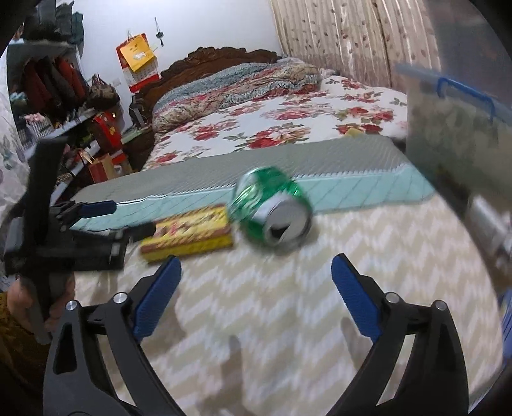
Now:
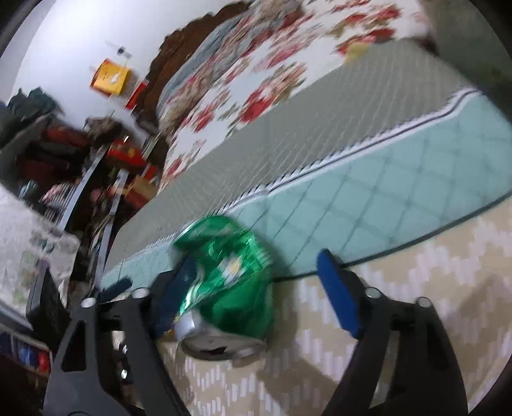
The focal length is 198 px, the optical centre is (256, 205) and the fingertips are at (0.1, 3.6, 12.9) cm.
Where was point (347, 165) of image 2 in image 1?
[339, 179]
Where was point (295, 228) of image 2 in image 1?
[312, 194]
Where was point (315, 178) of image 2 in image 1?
[322, 180]
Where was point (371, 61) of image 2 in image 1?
[361, 141]
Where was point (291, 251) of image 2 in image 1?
[312, 201]
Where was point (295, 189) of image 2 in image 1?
[311, 182]
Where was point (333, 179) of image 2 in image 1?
[332, 182]
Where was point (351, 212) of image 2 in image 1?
[341, 194]
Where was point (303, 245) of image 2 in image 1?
[318, 201]
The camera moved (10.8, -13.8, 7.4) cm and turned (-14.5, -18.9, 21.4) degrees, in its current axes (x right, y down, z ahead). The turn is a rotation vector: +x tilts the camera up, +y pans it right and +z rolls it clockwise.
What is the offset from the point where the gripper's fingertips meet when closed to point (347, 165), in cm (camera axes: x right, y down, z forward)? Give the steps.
Match in image 1: (339, 179)
Lens distortion: too large to triangulate
Depth by eye: about 13.8 cm
Right of the camera: about 6.9 cm
Down from the camera: about -3.0 cm
From the fingertips = (right, down, depth) - fingertips = (6.9, -3.0, 13.8) - (0.1, 3.6, 12.9) = (6.8, -6.6, 0.9) cm
Would the fingertips close on that exact spot? no
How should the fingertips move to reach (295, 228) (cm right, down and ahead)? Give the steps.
Match in image 1: (312, 194)
Lens distortion: small
With the camera's turn undone = (312, 194) rotated by (14.5, 18.9, -21.4) degrees = (378, 97)
Disparity in y = 97 - 228 = -131 px
Pixels from centre = 97 - 205 = -108 px
Depth = (focal length * move down - pixels from centre * move ahead) / disparity = (198 * (-13.8) - (-108) * 7.4) / (-131) = (-2732.4 - (-799.2)) / (-131) = -1933.2 / (-131) = 14.8 cm
Right of the camera = (x - centre x) * depth / focal length = (295 - 256) * 14.8 / 198 = 2.9 cm
Down from the camera = (y - centre y) * depth / focal length = (228 - 205) * 14.8 / 198 = 1.7 cm
From the fingertips = (right, down, depth) - fingertips = (2.9, 1.7, 14.8) - (0.1, 3.6, 12.9) = (2.8, -1.9, 1.9) cm
Would the fingertips close on that exact spot? no
